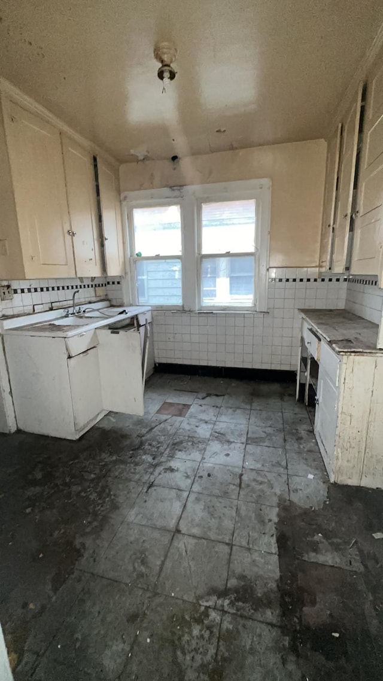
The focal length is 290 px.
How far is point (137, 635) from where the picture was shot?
3.50ft

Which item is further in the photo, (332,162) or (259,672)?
(332,162)

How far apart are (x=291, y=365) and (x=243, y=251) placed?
1.44 meters

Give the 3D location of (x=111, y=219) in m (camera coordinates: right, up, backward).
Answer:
(-0.92, 1.38, -3.27)

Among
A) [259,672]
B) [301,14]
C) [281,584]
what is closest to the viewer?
[259,672]

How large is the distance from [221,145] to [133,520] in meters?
3.33

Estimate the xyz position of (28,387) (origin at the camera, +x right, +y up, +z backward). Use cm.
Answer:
(-132, -38, -233)

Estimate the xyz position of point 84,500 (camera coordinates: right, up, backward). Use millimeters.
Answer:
(-638, -951, -1705)

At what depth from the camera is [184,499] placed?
170 cm

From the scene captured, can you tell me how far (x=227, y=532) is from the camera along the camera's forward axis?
148 centimetres

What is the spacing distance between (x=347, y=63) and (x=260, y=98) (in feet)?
1.93

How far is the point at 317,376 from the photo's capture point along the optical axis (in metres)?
2.43

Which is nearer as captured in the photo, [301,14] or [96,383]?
[301,14]

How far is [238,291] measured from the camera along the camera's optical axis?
3396 millimetres

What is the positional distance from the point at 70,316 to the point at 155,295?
1128 millimetres

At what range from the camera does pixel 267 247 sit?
10.4ft

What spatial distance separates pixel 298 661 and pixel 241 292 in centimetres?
293

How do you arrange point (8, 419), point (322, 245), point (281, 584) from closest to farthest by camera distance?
point (281, 584)
point (8, 419)
point (322, 245)

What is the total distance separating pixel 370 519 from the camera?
154cm

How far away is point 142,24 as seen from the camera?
1.52m

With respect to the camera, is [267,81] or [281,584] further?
[267,81]

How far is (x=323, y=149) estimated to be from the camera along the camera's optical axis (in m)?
2.85

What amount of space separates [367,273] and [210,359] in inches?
82.7
